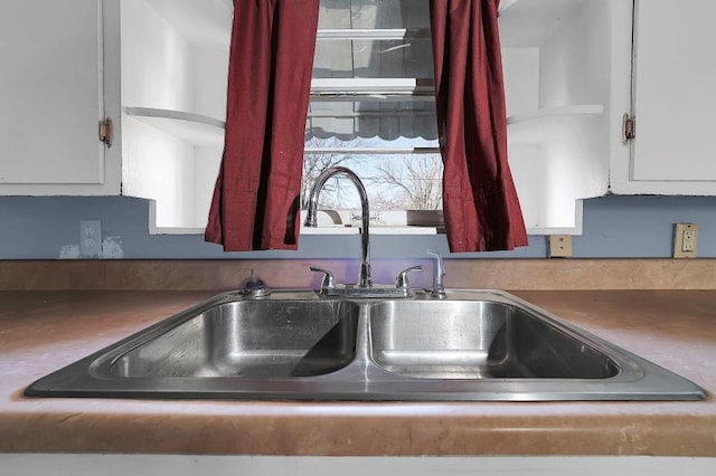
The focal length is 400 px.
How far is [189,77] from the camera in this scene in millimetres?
1373

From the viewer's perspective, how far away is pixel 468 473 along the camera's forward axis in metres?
0.52

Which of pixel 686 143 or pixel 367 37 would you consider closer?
pixel 686 143

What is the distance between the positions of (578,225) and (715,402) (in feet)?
2.49

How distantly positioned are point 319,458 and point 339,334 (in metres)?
0.60

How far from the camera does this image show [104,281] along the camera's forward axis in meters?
1.33

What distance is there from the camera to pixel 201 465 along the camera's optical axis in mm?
522

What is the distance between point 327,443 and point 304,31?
3.60 feet

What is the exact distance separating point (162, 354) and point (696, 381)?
957mm

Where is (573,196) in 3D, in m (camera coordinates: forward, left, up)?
(1.24, -0.66, 0.13)

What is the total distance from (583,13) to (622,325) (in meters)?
0.89

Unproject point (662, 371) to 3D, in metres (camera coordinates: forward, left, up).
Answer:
(0.63, -0.47, -0.21)

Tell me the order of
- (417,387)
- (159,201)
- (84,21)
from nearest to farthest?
1. (417,387)
2. (84,21)
3. (159,201)

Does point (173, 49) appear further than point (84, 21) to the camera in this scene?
Yes

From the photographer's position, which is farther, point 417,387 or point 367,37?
point 367,37

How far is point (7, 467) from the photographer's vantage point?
53 centimetres

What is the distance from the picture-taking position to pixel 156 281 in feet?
4.37

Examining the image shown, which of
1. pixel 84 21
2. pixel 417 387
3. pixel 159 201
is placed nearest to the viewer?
pixel 417 387

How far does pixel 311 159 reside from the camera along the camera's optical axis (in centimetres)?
144

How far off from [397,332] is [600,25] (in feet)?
3.28

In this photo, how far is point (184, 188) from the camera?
1379 mm

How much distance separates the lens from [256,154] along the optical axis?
1.17 metres

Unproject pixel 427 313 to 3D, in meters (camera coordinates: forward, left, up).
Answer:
(1.12, -0.19, -0.21)
